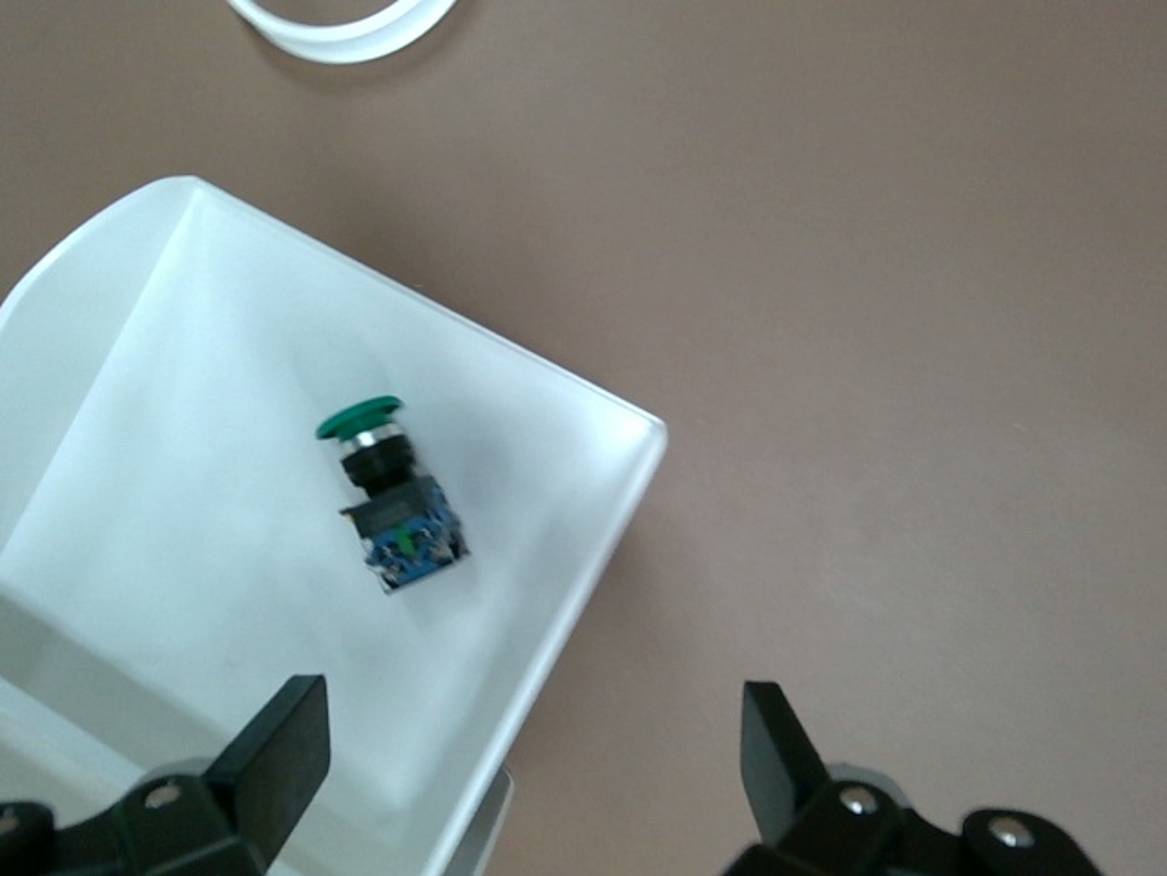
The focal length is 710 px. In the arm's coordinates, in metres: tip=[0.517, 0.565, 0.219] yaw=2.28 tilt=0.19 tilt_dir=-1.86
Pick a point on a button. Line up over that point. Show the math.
Button: at (391, 495)
Spot straight below the gripper: (595, 590)
Error right in the picture ≈ -0.083 m
Error up in the picture ≈ 0.043 m
Picture right, in the arm's axes = (cos(yaw), sin(yaw)) = (cos(2.28), sin(2.28)) = (-0.651, 0.759)
Picture up, in the arm's axes = (-sin(yaw), cos(yaw)) = (-0.759, -0.651)
Move = error right × picture right + error up × picture up = -0.083 × (-0.651, 0.759) + 0.043 × (-0.759, -0.651) = (0.021, -0.091) m
Goal = tip + move = (0.517, 0.565) + (0.021, -0.091) = (0.538, 0.474) m
Distance to move = √(0.021² + (-0.091)²) = 0.093 m
Lined up to begin with (within 0.02 m)? 0.093 ≥ 0.02, so no
